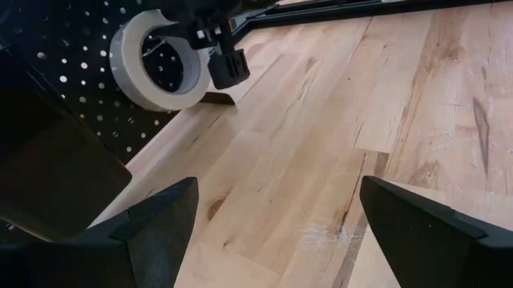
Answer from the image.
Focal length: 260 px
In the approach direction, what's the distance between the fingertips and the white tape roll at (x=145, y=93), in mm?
185 millimetres
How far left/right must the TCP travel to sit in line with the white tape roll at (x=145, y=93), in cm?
13.3 centimetres left
